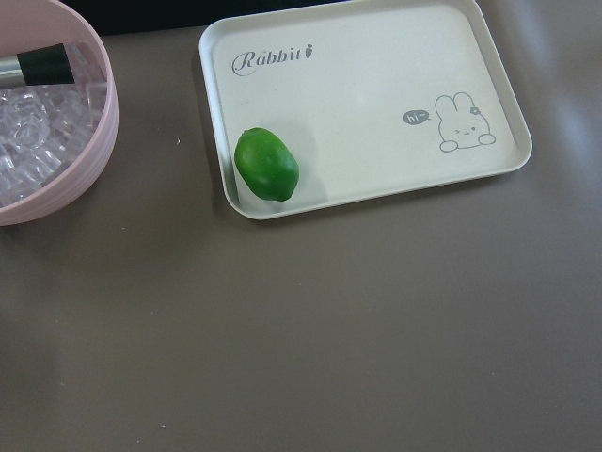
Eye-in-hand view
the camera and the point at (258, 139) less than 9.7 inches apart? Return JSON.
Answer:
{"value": false}
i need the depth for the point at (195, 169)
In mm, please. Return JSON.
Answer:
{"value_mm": 422}
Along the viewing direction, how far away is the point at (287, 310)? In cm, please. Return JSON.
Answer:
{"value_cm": 38.9}
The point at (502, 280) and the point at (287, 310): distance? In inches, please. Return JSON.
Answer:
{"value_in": 8.0}
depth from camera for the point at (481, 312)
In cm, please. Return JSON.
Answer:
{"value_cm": 39.8}
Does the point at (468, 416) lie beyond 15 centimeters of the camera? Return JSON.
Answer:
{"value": true}
